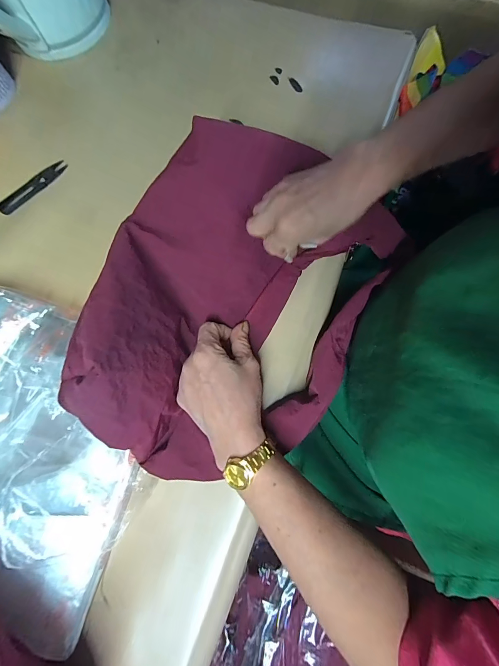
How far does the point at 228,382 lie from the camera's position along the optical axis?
0.287m

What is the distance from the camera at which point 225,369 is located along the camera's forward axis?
0.954ft

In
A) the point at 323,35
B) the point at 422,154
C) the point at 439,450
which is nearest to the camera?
the point at 439,450

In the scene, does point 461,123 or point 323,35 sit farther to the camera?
point 323,35

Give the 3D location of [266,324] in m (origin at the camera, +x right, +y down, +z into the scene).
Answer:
(0.021, -0.014, 0.354)

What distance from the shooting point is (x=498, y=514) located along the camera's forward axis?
0.162 m

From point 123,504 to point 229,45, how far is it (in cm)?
60.2

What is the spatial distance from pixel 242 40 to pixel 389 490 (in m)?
0.576

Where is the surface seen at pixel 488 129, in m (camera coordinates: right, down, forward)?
(0.212, -0.182, 0.246)

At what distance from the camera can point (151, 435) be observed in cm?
30.0

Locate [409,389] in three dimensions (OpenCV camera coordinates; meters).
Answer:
(0.113, 0.037, 0.215)

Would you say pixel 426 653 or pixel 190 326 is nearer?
pixel 426 653

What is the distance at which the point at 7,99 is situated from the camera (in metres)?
0.428

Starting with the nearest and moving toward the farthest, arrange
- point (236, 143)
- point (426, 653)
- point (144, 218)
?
point (426, 653) < point (236, 143) < point (144, 218)

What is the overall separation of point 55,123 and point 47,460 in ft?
1.437

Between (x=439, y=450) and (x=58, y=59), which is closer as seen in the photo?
(x=439, y=450)

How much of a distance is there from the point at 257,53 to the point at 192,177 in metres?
0.271

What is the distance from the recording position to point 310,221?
0.870 ft

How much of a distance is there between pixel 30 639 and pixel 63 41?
71.2 cm

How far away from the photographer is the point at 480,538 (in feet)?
0.562

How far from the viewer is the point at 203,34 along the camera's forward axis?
1.331ft

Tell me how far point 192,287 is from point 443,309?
0.790 feet

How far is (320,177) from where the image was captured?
260 millimetres
